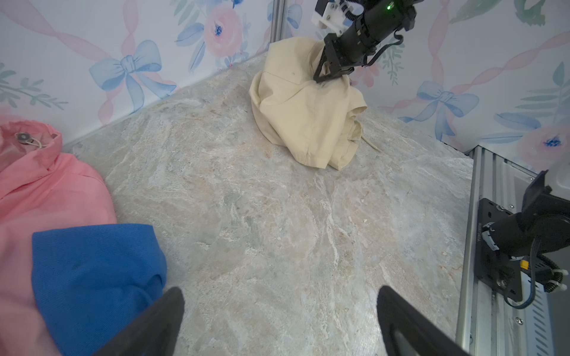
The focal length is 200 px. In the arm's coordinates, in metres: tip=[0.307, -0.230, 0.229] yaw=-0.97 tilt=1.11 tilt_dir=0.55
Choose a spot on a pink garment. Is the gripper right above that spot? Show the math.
Pink garment: at (46, 191)
Spot straight below the gripper: (260, 324)
Gap right in the picture: about -0.332 m
Gap up in the picture: about 0.154 m
Picture right, in the arm's axes = (cos(yaw), sin(yaw)) = (cos(-0.97), sin(-0.97)) = (0.565, -0.825)
Picture up, in the arm's axes = (-sin(yaw), cos(yaw)) = (0.825, 0.565)
Move = gap right * picture right + gap up * picture up = -0.332 * (0.565, -0.825) + 0.154 * (0.825, 0.565) = (-0.061, 0.361) m
Target = tip + move = (0.307, -0.230) + (-0.061, 0.361) = (0.246, 0.131) m
Length of the move = sqrt((-0.061)^2 + 0.361^2) = 0.366 m
Lined up (within 0.02 m)? 0.366 >= 0.02, so no
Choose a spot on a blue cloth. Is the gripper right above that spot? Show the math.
Blue cloth: at (92, 271)
Spot straight below the gripper: (260, 324)
Gap right in the picture: about -0.194 m
Gap up in the picture: about 0.044 m
Picture right, in the arm's axes = (cos(yaw), sin(yaw)) = (cos(-0.97), sin(-0.97)) = (0.565, -0.825)
Picture up, in the arm's axes = (-sin(yaw), cos(yaw)) = (0.825, 0.565)
Move = gap right * picture right + gap up * picture up = -0.194 * (0.565, -0.825) + 0.044 * (0.825, 0.565) = (-0.073, 0.185) m
Target = tip + move = (0.307, -0.230) + (-0.073, 0.185) = (0.234, -0.045) m
Length of the move = sqrt((-0.073)^2 + 0.185^2) = 0.199 m
Lined up (within 0.02 m)? 0.199 >= 0.02, so no
